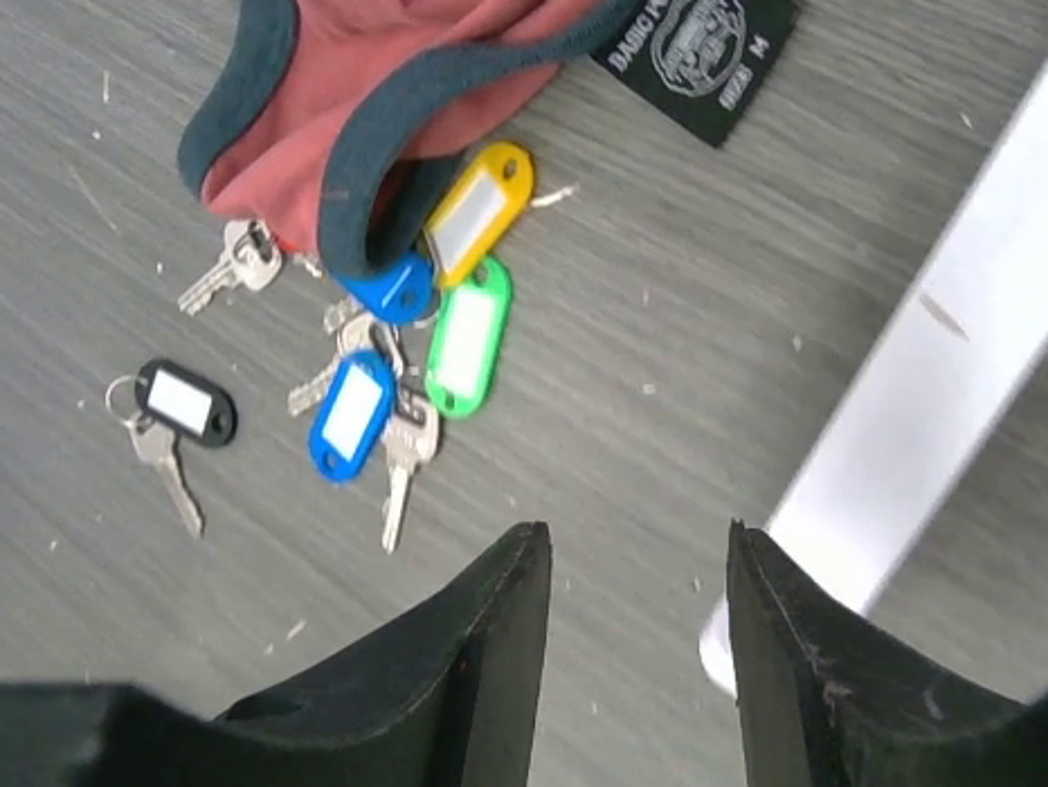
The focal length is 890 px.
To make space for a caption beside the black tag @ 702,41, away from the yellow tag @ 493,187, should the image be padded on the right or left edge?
right
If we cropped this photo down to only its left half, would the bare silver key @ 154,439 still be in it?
yes
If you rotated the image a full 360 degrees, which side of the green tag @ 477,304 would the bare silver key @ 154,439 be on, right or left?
left
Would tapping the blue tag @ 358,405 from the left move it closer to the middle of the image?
yes
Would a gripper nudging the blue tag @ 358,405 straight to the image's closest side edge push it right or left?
left
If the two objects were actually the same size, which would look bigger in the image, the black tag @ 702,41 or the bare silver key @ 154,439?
the black tag
